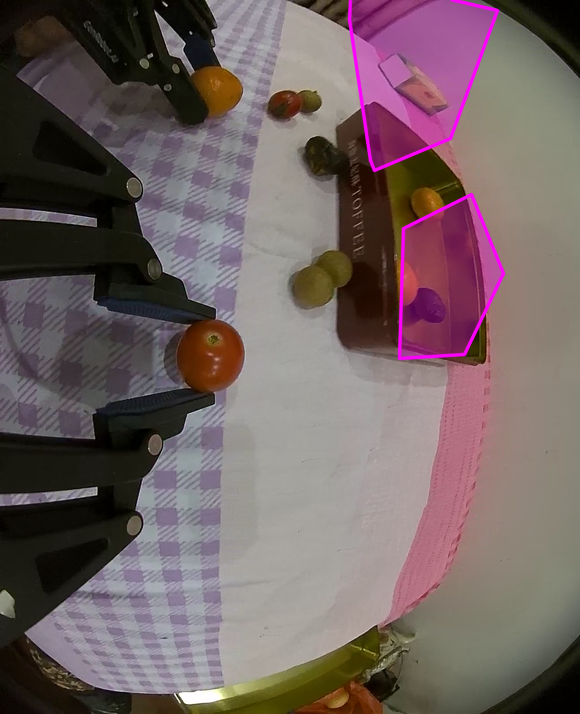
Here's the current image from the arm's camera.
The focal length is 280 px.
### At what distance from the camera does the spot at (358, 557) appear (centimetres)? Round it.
The spot at (358, 557) sits about 21 cm away.

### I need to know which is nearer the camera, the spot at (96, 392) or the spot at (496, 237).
Should be the spot at (96, 392).

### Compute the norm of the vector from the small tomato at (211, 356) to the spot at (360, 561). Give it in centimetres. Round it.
Estimated: 25 cm.

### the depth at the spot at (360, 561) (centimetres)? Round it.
That's 21 cm.

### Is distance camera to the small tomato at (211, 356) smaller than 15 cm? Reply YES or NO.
YES.

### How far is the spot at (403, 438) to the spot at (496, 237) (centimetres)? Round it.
About 39 cm, straight-line.

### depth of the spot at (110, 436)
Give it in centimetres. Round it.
Approximately 6 cm.

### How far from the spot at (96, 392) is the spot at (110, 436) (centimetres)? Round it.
~7 cm

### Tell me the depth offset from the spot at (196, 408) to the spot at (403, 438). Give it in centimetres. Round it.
Around 13 cm deeper.

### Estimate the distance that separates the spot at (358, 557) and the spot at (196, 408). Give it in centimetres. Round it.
23 cm or so.

